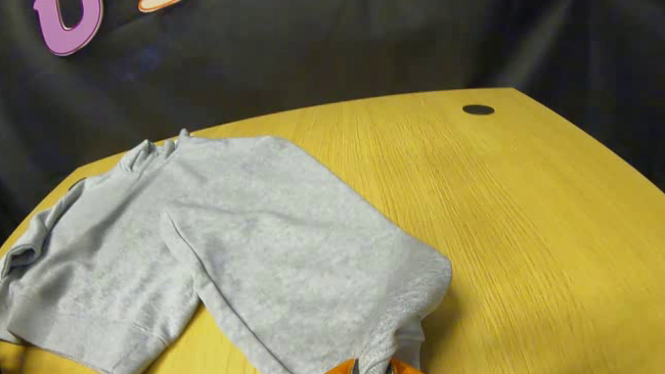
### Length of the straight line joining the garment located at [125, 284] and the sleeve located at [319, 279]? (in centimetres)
20.4 cm.

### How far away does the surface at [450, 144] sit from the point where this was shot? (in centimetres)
42.4 cm.

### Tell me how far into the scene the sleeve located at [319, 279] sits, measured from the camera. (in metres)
0.239 m.

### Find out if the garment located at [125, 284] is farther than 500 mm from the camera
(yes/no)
No.

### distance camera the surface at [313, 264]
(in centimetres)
25.4 cm.

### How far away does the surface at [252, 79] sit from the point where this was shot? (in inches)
25.4 in.

